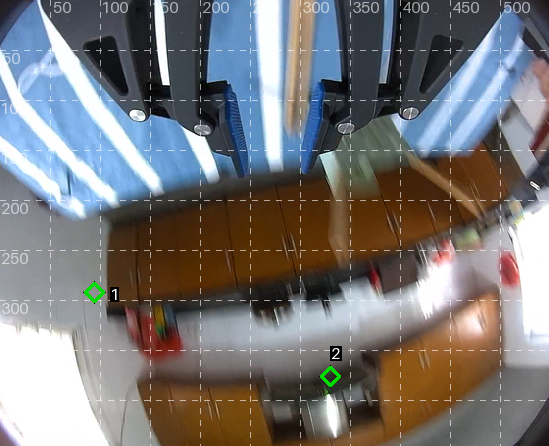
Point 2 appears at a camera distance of 1.43 m.
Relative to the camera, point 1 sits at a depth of 1.24 m.
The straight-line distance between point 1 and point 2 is 2.05 m.
